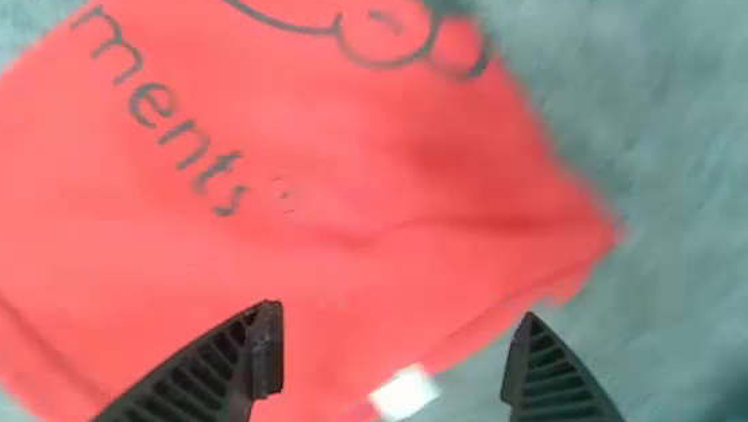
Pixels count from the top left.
How wide does the hand have to open to take the small white label in mm? Reply in plain English.
Answer: To grasp the small white label, the gripper must open about 16 mm.
Depth estimate for the small white label, please. Measure in mm. Reply in plain English.
Answer: From the lens, the small white label is about 219 mm away.
How far does the camera sit from the red shirt in mm? Reply in plain English.
Answer: The camera is separated from the red shirt by 196 mm.
Measure longest side of the small white label. Measure in mm. Reply in plain English.
Answer: At full length, the small white label measures close to 23 mm.
